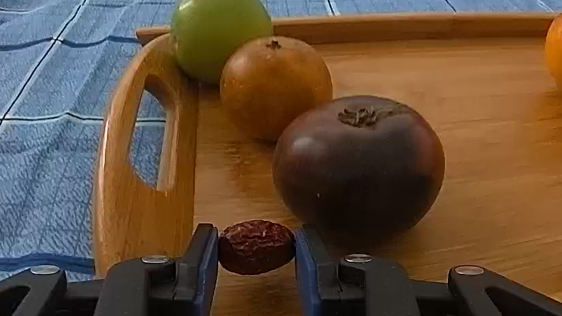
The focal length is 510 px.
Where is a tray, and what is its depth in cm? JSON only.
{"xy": [501, 120], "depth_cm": 25.5}
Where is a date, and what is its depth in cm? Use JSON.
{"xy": [256, 246], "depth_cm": 14.7}
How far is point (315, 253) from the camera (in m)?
0.118
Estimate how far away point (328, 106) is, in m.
0.190
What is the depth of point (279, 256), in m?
0.148
